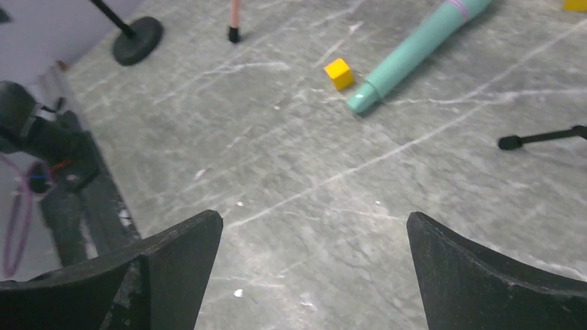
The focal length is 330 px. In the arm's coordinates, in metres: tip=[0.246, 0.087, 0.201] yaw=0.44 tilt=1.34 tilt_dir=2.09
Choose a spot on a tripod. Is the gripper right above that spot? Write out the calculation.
Tripod: pixel (513, 142)
Spot straight below the gripper: (384, 282)
Gap right in the picture ≈ 0.138 m
Gap up in the picture ≈ 0.123 m
Picture right, in the arm's axes = (cos(yaw), sin(yaw)) = (cos(0.44), sin(0.44)) = (0.905, 0.426)
Picture up, in the arm's axes = (-sin(yaw), cos(yaw)) = (-0.426, 0.905)
Move = gap right × picture right + gap up × picture up = 0.138 × (0.905, 0.426) + 0.123 × (-0.426, 0.905) = (0.072, 0.170) m
Goal = tip + move = (0.246, 0.087) + (0.072, 0.170) = (0.318, 0.257) m
Distance to move = √(0.072² + 0.170²) = 0.185 m
Lined up (within 0.02 m)? 0.185 ≥ 0.02, so no
